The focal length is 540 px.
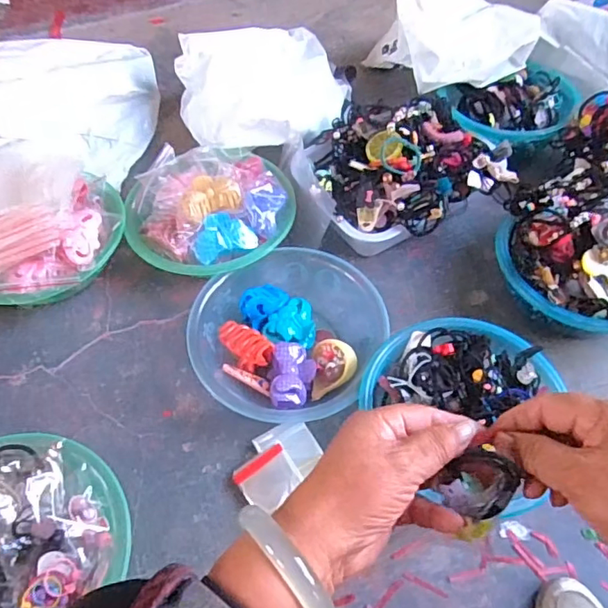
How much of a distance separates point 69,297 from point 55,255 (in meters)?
0.080

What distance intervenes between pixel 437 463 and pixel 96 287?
0.601 m

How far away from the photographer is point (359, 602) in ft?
2.316

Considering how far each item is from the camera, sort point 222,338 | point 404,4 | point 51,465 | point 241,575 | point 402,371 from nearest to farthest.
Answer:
1. point 241,575
2. point 51,465
3. point 402,371
4. point 222,338
5. point 404,4

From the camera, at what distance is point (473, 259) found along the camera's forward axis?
795 mm

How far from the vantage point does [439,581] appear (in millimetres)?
722

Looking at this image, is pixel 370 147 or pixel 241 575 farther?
pixel 370 147

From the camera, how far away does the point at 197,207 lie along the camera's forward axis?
0.708m

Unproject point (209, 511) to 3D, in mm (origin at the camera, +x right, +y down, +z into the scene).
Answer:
(-105, 231, 596)

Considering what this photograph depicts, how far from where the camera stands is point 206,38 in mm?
882

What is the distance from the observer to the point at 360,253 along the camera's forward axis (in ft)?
2.564

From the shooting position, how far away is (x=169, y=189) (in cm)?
76.1

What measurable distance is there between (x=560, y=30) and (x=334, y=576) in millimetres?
983

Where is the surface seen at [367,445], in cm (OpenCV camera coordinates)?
(3.5, 7.7, 29.4)

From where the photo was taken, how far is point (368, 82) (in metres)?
1.079

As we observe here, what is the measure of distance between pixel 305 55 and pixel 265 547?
0.872 m

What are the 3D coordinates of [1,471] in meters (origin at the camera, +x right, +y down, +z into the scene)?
(-0.301, 0.167, 0.534)

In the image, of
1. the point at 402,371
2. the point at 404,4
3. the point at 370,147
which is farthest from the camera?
the point at 404,4

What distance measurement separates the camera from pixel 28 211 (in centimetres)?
65.0

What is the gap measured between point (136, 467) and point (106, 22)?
1027 mm

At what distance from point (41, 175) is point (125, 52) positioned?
410 millimetres

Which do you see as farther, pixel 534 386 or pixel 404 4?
pixel 404 4

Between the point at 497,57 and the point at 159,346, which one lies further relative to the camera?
the point at 497,57
